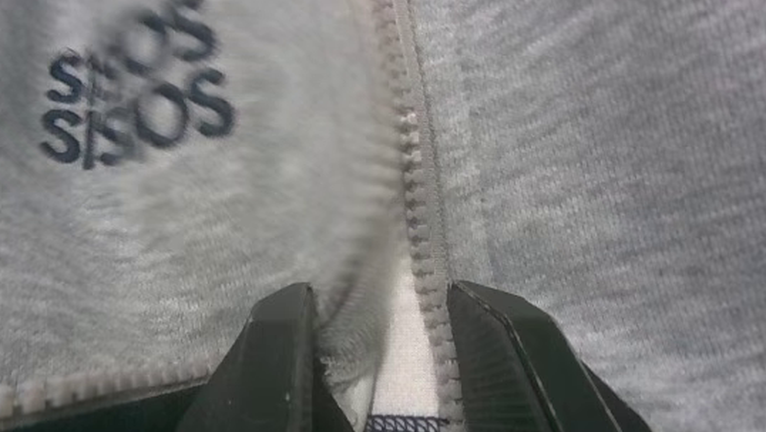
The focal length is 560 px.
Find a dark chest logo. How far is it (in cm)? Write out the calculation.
Location: (118, 107)
Opposite edges: (50, 109), (212, 61)
Size in the image = √((212 − 50)² + (109 − 61)²) = 169 px
Physical size ≈ 3.1 cm
Distance = focal length × physical size ÷ size in the image = 560 × 3.1 ÷ 169 = 10.3 cm
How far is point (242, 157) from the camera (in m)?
0.101
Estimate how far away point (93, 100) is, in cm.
10.3
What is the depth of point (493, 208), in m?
0.098
